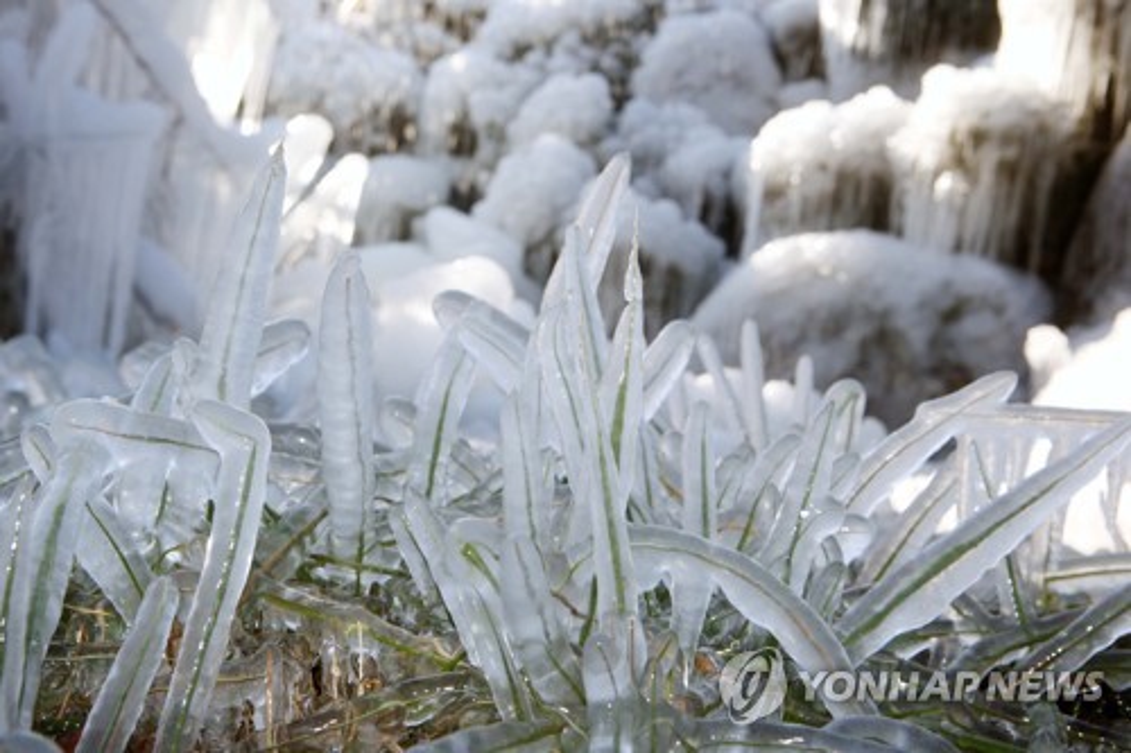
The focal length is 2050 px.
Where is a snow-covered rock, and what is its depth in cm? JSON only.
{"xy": [878, 313], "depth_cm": 303.8}
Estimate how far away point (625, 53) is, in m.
3.867
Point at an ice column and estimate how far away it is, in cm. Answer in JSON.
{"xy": [87, 218], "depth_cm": 191.5}
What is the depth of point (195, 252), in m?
2.038
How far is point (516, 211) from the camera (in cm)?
350.3
